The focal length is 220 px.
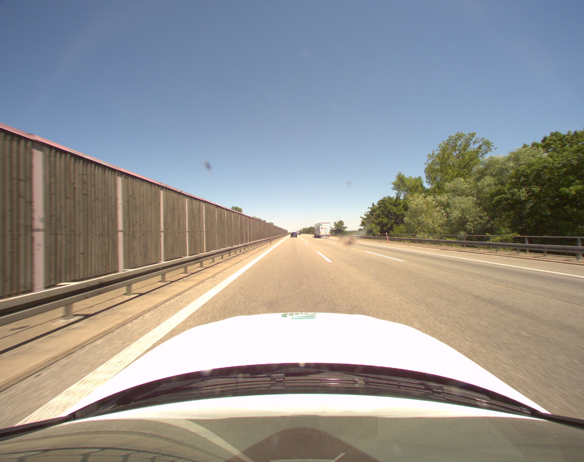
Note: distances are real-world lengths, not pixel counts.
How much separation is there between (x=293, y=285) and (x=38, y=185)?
5.88 meters

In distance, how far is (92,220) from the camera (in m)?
5.46

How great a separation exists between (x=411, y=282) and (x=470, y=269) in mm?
4114

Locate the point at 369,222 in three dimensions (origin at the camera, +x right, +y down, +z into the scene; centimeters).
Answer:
(1775, -165, 5282)

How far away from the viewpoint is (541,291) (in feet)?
17.6

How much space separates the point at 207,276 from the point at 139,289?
199cm

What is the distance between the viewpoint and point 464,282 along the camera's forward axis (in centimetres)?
649

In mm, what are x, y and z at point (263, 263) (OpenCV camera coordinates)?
(-1614, 1657, 10794)

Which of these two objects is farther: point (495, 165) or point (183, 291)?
point (495, 165)

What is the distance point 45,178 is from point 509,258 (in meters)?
18.4

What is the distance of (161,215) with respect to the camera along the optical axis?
8.30 meters

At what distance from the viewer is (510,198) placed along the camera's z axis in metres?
20.8

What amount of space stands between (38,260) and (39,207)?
102 centimetres

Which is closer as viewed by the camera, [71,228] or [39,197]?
[39,197]

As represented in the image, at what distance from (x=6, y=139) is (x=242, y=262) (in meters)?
8.54

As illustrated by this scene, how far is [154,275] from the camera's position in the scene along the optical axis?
536 cm

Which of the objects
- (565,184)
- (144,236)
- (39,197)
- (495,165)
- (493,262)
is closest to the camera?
(39,197)

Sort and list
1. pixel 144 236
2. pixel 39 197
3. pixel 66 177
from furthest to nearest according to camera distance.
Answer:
1. pixel 144 236
2. pixel 66 177
3. pixel 39 197

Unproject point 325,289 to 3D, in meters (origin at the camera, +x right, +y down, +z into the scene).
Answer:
(0.78, 1.55, 5.78)

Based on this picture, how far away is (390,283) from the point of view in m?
6.37

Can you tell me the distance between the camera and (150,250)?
301 inches

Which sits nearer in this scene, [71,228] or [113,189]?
[71,228]

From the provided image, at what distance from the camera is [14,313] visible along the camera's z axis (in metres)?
2.72
